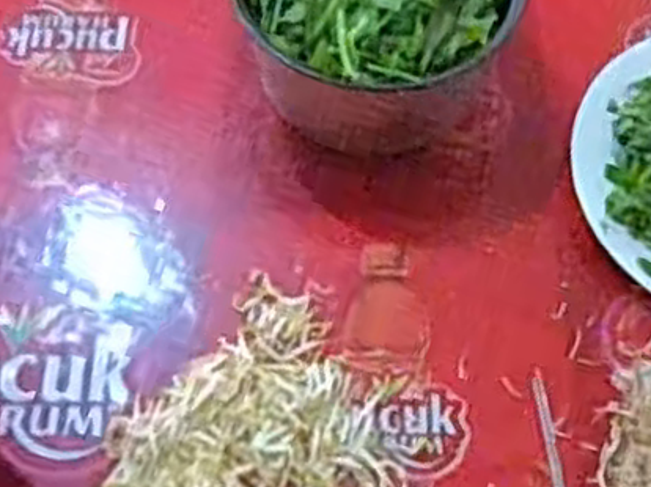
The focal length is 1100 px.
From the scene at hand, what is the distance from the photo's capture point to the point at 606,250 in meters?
0.67

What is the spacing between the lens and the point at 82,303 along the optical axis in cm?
68.0

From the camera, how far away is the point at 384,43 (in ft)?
2.09

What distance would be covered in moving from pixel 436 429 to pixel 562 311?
11.0 cm

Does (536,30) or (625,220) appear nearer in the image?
(625,220)

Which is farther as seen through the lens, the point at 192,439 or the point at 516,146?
the point at 516,146

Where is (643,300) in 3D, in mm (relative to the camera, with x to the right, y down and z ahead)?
(197, 36, 673)

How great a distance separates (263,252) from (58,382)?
14.1 cm

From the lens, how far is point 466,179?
710 mm

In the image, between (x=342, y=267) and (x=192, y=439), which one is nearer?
(x=192, y=439)

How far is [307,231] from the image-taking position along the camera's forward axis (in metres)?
0.70

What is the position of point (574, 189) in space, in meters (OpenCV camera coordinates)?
(0.156, -0.034, 0.681)

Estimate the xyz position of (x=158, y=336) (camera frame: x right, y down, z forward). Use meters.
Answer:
(-0.099, 0.055, 0.668)

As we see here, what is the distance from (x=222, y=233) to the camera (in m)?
0.69

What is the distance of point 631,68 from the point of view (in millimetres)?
723

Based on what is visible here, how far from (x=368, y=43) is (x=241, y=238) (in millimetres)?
147

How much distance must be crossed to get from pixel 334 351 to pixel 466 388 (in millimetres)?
81

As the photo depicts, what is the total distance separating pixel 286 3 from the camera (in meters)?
0.65

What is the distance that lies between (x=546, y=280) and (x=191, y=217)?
22.6 cm

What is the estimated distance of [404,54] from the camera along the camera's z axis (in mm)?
634

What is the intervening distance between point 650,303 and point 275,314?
23.0 centimetres
